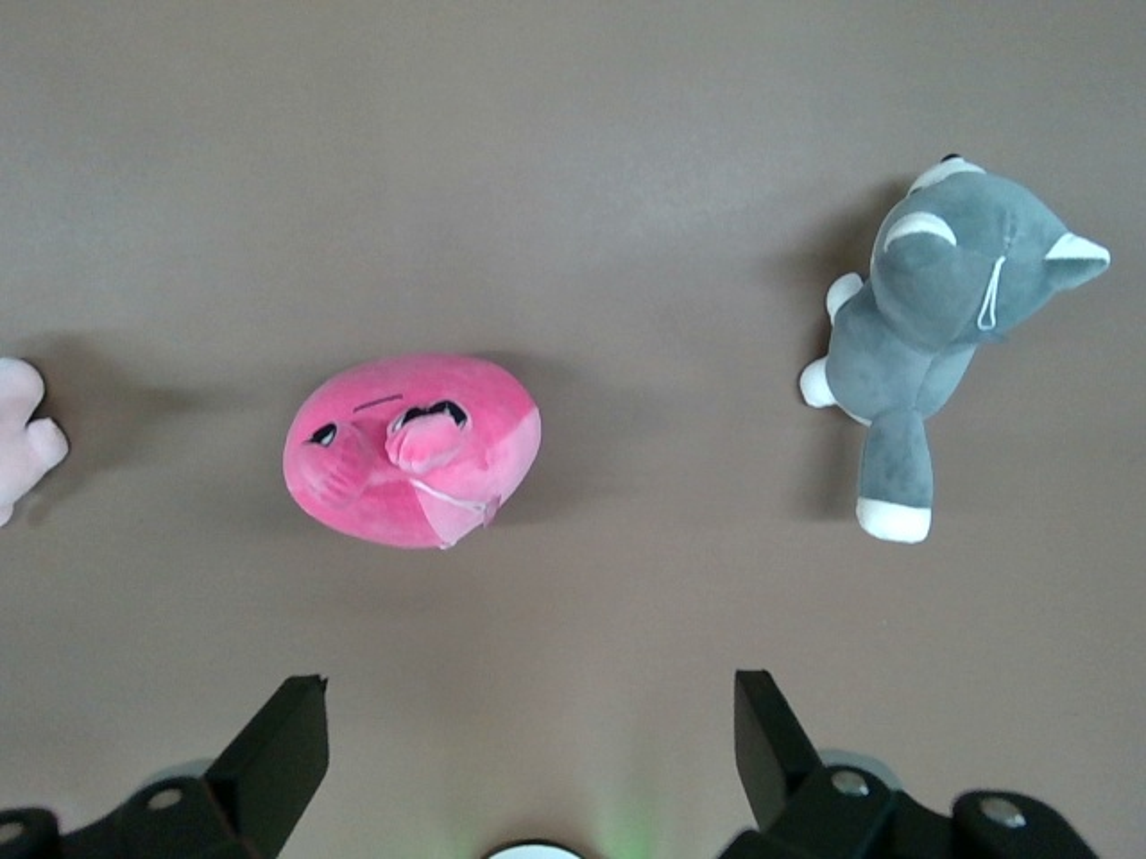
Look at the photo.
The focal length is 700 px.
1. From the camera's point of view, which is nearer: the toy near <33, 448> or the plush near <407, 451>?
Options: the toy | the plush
the plush
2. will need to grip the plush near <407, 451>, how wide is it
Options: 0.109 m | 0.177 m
0.177 m
